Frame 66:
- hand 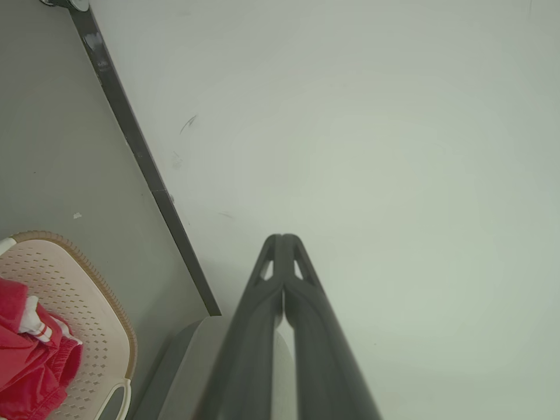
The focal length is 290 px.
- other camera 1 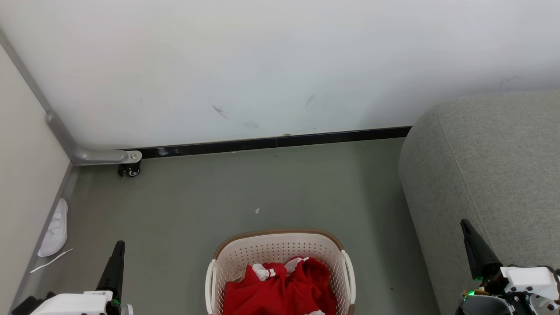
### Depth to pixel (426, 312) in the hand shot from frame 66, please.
Approx. 871 mm.

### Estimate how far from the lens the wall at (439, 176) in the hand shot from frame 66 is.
Approx. 637 mm.

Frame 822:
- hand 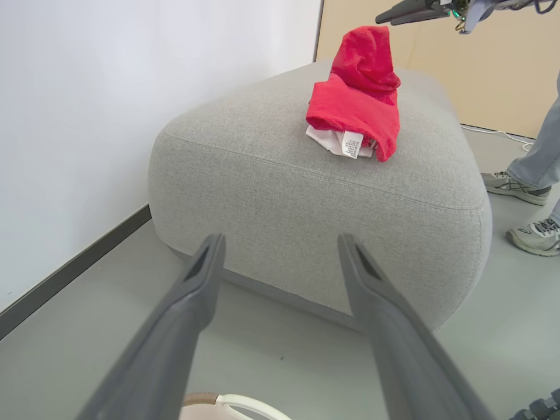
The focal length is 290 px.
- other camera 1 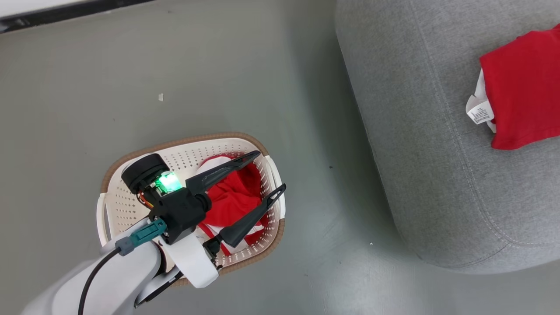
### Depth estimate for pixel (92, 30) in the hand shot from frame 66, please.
Approx. 561 mm.

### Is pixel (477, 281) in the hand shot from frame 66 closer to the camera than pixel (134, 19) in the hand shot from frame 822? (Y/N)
N.

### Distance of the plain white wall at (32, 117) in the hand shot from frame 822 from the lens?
Approx. 440 mm.

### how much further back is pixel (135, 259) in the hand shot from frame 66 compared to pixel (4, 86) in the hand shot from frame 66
Approx. 262 mm.

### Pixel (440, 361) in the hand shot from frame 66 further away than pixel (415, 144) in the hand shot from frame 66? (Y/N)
Y.

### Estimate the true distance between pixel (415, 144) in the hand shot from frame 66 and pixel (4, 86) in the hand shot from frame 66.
Approx. 744 mm.

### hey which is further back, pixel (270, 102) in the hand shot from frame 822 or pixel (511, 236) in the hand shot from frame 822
Pixel (511, 236) in the hand shot from frame 822.

